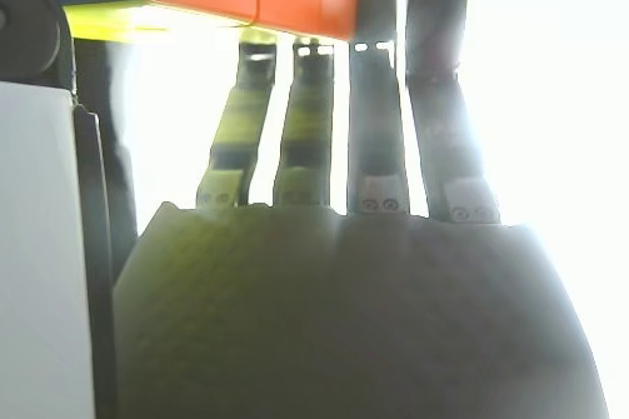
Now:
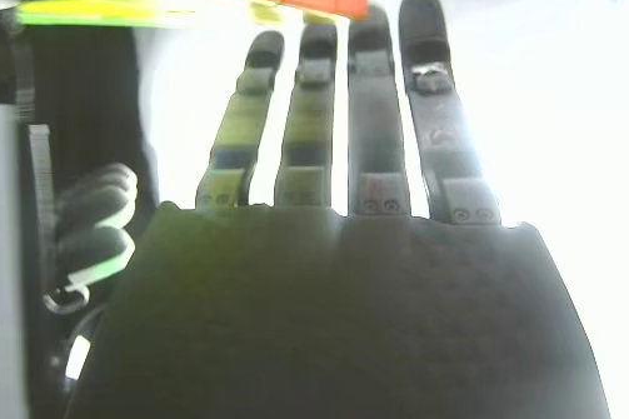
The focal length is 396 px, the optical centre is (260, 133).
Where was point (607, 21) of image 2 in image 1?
out of view
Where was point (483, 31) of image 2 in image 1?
out of view
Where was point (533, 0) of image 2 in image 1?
out of view
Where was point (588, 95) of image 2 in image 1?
[595, 22]
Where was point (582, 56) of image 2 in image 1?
out of view
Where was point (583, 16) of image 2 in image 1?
out of view
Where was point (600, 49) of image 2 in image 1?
out of view
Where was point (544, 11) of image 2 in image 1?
out of view
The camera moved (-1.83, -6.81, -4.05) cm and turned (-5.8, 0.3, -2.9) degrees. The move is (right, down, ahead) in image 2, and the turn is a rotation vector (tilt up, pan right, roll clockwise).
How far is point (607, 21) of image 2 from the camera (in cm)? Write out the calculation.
Same point in image 1: out of view, so can't triangulate
Estimated depth: about 30.0 cm
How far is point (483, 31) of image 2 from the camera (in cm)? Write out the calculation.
Same point in image 1: out of view, so can't triangulate
Estimated depth: about 34.3 cm
